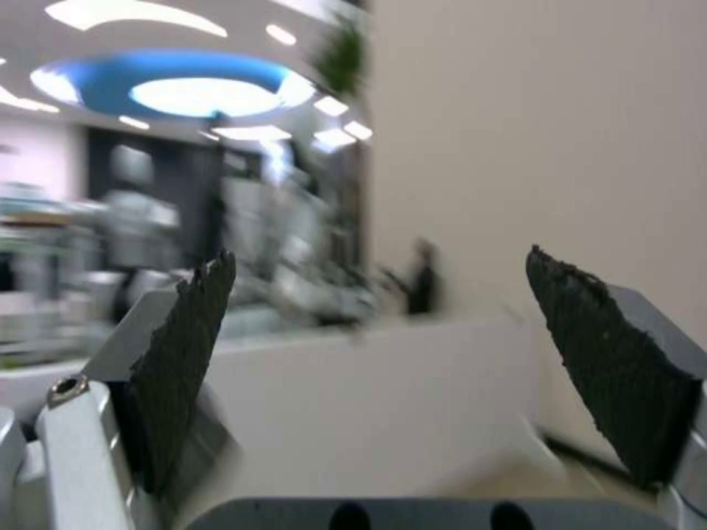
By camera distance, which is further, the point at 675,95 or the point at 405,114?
the point at 405,114

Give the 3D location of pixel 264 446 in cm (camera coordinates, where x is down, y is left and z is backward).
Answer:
(30.3, 20.2, -79.0)

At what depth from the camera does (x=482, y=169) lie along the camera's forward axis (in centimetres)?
162.2

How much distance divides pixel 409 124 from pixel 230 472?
1.699 meters

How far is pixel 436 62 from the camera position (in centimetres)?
185.6

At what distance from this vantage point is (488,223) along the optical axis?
159.6 centimetres

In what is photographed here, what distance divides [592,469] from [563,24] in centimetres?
119.7

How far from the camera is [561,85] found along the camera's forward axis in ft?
4.323

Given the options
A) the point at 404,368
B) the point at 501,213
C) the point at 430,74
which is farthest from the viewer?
the point at 430,74

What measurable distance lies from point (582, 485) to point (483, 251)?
76.2cm

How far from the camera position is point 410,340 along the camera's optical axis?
1002mm

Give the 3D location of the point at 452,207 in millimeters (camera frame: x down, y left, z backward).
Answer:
(-209, -482, -1770)

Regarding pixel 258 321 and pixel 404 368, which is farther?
pixel 258 321

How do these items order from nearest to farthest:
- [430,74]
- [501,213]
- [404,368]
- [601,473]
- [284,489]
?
[284,489] < [404,368] < [601,473] < [501,213] < [430,74]

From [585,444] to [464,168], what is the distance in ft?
3.230

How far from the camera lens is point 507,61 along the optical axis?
150.7 cm

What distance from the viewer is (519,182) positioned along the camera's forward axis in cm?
146.5

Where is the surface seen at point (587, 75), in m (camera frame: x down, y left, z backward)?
(-0.496, -0.812, -1.245)

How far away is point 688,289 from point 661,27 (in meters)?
0.592

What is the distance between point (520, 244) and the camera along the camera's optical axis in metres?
1.459

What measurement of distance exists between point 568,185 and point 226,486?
1316mm

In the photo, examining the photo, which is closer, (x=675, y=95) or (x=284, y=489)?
(x=284, y=489)

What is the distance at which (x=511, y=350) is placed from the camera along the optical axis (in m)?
1.235
